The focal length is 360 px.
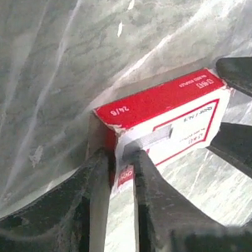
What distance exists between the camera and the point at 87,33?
113 millimetres

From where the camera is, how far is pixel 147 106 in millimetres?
145

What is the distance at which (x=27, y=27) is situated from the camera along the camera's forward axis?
0.10 m

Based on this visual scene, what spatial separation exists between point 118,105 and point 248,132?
94 millimetres

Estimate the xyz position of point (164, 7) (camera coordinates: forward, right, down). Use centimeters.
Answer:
(13.1, 1.4, -4.4)

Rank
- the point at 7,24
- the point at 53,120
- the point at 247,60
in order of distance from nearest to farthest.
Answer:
1. the point at 7,24
2. the point at 53,120
3. the point at 247,60

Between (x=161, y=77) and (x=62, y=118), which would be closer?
(x=62, y=118)

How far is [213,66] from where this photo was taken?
0.18m

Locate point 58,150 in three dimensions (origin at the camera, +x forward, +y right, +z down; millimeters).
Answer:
(136, -25, 9)

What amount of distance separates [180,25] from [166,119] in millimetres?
39

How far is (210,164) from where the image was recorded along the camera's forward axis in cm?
26.1

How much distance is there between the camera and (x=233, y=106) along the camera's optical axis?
0.758 ft

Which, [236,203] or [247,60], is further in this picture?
[236,203]

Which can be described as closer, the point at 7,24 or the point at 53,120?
the point at 7,24

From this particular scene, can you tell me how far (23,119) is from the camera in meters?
0.12

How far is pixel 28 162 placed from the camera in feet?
0.42

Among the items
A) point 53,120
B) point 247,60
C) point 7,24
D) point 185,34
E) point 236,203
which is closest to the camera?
point 7,24

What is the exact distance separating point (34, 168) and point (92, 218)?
0.150 feet

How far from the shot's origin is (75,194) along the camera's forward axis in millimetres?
93

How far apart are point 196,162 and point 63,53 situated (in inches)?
6.01

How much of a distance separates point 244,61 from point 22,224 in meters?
0.14

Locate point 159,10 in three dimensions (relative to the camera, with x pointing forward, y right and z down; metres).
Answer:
(0.130, 0.012, -0.043)
